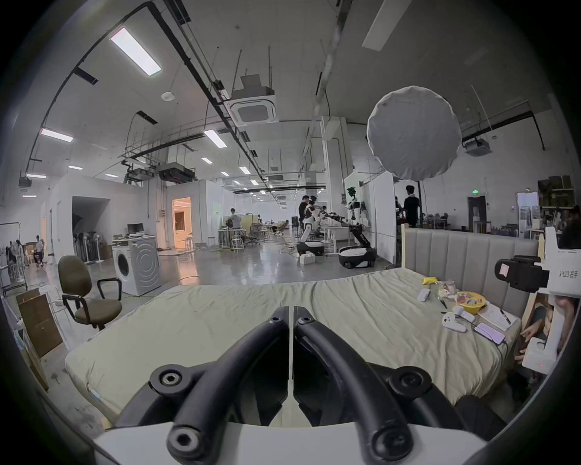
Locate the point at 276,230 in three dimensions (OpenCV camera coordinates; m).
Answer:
(-0.609, -0.100, 7.187)

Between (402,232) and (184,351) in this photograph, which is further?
(402,232)

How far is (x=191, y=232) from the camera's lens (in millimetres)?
6512

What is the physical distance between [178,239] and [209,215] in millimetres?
1768

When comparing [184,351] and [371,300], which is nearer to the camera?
[184,351]

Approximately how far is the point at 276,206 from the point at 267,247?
2358mm

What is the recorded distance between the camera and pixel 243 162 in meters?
7.240

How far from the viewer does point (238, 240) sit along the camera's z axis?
589.2 centimetres

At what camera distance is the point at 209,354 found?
478 mm

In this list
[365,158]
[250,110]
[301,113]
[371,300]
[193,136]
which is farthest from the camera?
[365,158]

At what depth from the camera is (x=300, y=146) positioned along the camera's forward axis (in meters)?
7.497

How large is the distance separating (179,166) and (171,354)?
714.0 cm

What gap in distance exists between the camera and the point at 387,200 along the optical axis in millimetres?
2871

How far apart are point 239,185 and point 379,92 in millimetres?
6849

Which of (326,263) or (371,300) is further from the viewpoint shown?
(326,263)

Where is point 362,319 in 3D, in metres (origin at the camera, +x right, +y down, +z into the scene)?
(0.325, 0.391, 0.678)

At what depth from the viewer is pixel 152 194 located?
18.744 feet

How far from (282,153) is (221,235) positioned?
4709mm

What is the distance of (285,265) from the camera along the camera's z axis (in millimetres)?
3805

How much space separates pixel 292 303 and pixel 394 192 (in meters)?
2.675

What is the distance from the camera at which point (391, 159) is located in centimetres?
122.5

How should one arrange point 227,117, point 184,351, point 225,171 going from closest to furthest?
point 184,351 < point 227,117 < point 225,171

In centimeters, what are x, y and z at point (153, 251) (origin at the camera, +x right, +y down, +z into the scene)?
(-214.2, 28.0, 213.3)
